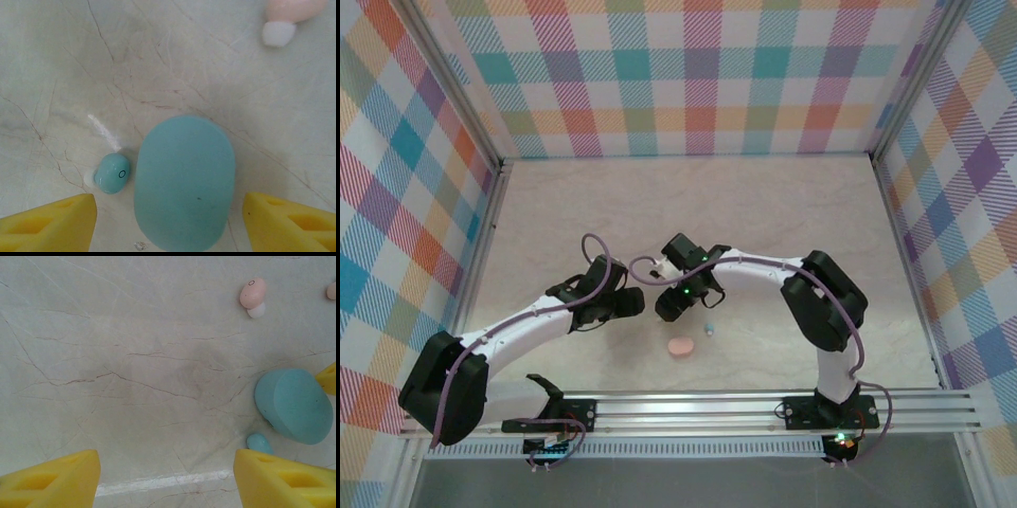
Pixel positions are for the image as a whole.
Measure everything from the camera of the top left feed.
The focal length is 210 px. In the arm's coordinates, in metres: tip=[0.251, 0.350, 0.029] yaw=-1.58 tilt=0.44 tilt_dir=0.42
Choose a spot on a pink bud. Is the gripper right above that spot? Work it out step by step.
Pink bud: pixel (294, 9)
Spot straight below the gripper: (168, 204)
Offset right in the image: about 0.049 m
Offset up in the image: about 0.080 m
Image right, in the arm's axes = (cos(yaw), sin(yaw)) = (cos(-1.58), sin(-1.58)) = (-0.009, -1.000)
Image up, in the arm's axes = (-sin(yaw), cos(yaw)) = (1.000, -0.009)
Move = offset right * image right + offset up * image up = 0.049 * (-0.009, -1.000) + 0.080 * (1.000, -0.009) = (0.080, -0.050) m
New position = tip + move = (0.251, 0.350) + (0.080, -0.050) = (0.331, 0.300) m
Length of the move = sqrt(0.080^2 + (-0.050)^2) = 0.094 m
Lined up (within 0.02 m)? 0.094 >= 0.02, so no
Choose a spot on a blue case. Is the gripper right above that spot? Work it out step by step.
Blue case: pixel (183, 181)
Spot straight below the gripper: (168, 204)
Offset right in the image: about 0.008 m
Offset up in the image: about 0.014 m
Image right, in the arm's axes = (cos(yaw), sin(yaw)) = (cos(-1.58), sin(-1.58)) = (-0.009, -1.000)
Image up, in the arm's axes = (-sin(yaw), cos(yaw)) = (1.000, -0.009)
Move = offset right * image right + offset up * image up = 0.008 * (-0.009, -1.000) + 0.014 * (1.000, -0.009) = (0.014, -0.008) m
New position = tip + move = (0.251, 0.350) + (0.014, -0.008) = (0.265, 0.342) m
Length of the move = sqrt(0.014^2 + (-0.008)^2) = 0.016 m
Lined up (within 0.02 m)? 0.016 < 0.02, so yes
